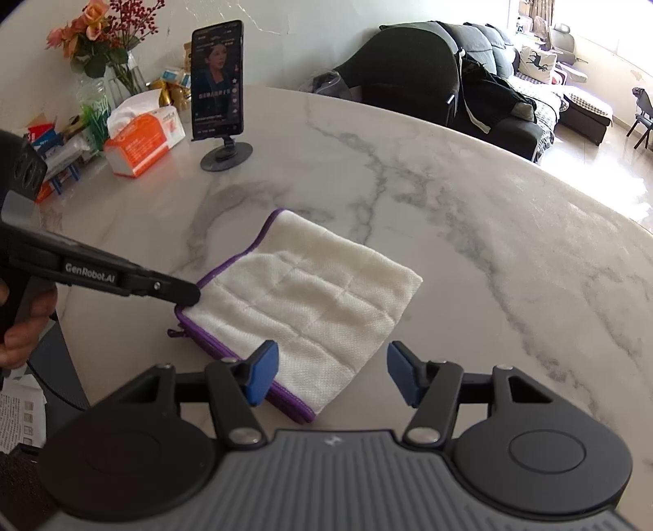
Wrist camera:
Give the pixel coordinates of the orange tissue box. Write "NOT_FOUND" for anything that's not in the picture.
(143, 139)

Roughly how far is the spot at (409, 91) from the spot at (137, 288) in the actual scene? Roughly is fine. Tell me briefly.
Estimated: 42 inches.

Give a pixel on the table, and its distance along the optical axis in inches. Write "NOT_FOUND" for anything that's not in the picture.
(490, 245), 11 inches

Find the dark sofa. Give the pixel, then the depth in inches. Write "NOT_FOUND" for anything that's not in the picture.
(429, 78), 34 inches

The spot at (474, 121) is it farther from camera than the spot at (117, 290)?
yes

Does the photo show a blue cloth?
no

